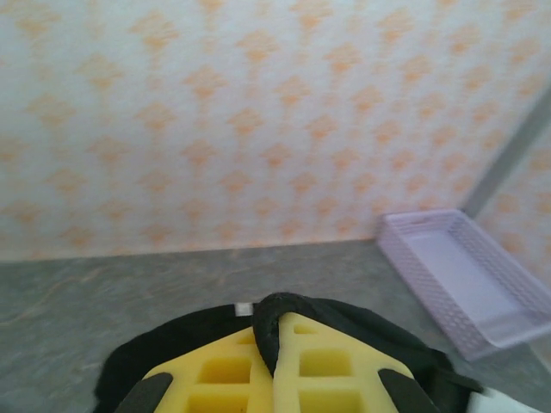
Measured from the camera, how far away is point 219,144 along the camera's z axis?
23.05 inches

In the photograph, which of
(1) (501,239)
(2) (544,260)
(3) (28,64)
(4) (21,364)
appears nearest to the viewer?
(3) (28,64)

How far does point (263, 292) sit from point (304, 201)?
0.680ft

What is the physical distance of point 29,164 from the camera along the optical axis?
20.48 inches

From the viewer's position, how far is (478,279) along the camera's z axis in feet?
2.634

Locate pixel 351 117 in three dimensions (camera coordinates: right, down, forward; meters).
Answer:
(0.147, -0.164, 0.618)

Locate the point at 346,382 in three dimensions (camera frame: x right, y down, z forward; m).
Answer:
(0.013, 0.031, 0.059)

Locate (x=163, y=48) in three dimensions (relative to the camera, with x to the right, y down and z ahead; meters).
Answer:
(-0.149, -0.219, 0.464)

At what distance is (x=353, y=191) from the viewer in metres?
0.746

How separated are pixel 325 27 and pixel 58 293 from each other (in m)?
0.611

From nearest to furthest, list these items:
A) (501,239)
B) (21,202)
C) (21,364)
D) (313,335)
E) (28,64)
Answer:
(313,335), (28,64), (21,364), (21,202), (501,239)

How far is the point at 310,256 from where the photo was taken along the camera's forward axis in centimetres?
75.9

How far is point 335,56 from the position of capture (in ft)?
1.752

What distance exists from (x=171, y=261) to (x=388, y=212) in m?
0.517

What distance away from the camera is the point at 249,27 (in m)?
0.473

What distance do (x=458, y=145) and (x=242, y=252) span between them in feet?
1.731

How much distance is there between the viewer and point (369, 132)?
65.1 cm

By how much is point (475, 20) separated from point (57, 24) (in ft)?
2.045

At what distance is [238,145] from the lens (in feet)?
1.952

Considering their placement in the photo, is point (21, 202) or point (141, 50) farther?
point (21, 202)

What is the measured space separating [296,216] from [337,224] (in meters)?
0.116

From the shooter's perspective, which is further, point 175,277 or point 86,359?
point 175,277
